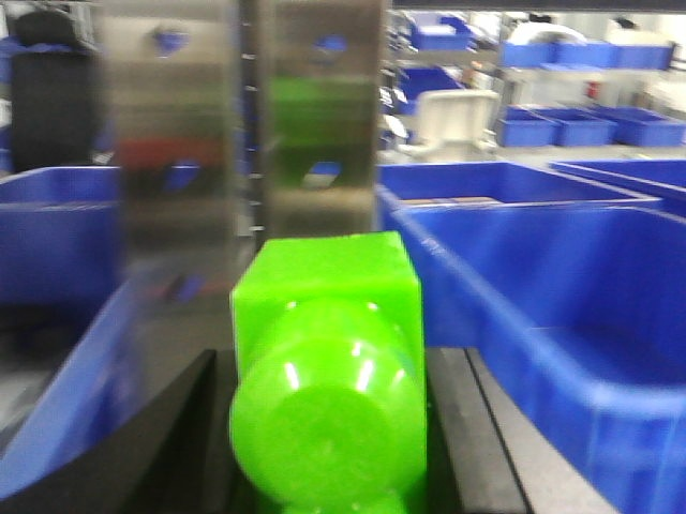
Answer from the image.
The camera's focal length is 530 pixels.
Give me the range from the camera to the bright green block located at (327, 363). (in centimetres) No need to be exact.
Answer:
8 centimetres
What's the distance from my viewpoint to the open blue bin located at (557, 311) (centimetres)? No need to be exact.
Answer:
69 centimetres
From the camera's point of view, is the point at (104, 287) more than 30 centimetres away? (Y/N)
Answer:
Y
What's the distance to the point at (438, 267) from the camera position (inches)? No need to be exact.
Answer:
17 inches
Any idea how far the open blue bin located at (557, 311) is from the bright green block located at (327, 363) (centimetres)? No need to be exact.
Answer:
68 centimetres
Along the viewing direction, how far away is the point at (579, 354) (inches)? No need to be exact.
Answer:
24 inches
